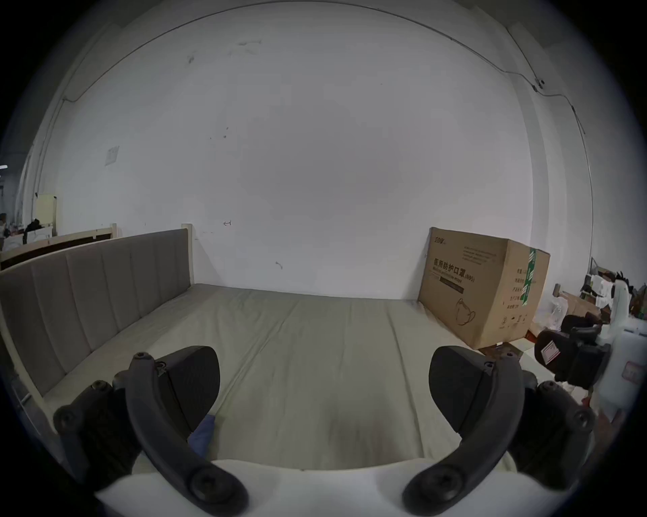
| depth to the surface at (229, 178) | 97 cm |
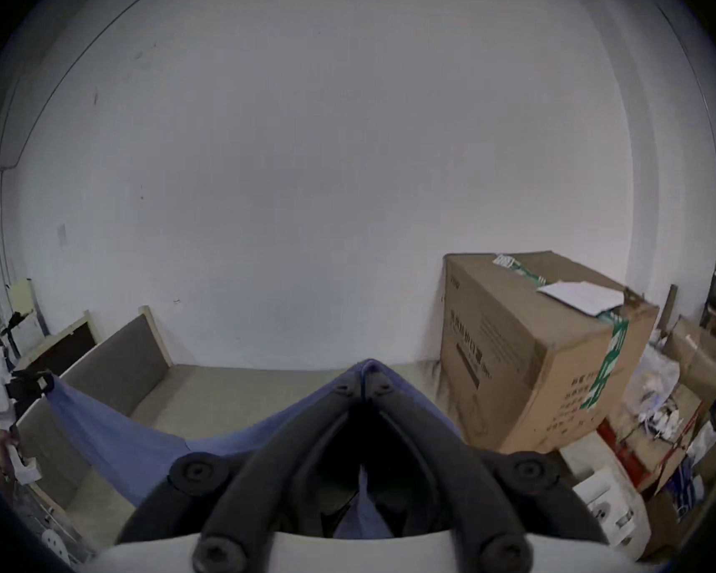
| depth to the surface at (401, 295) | 94 cm |
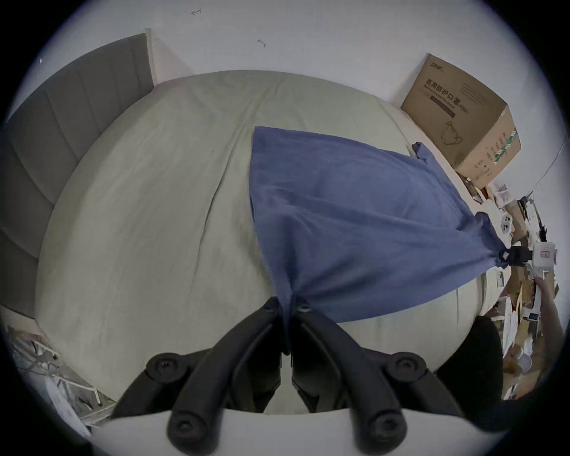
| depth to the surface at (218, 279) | 18 cm |
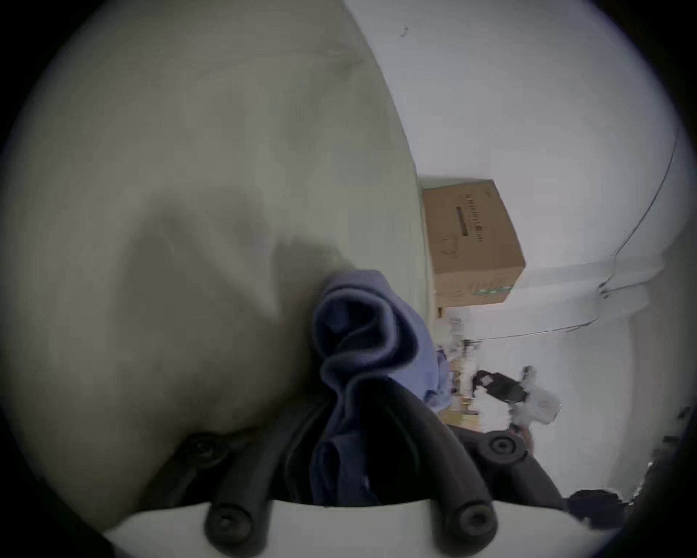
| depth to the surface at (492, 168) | 91 cm |
